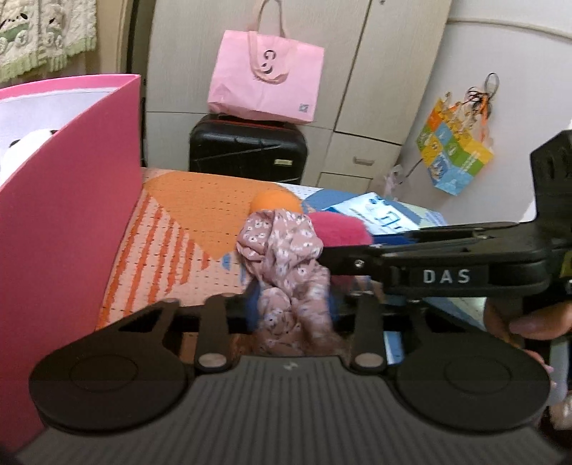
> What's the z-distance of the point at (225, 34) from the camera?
Approx. 632mm.
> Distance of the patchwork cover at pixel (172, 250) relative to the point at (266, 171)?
Approx. 601mm.
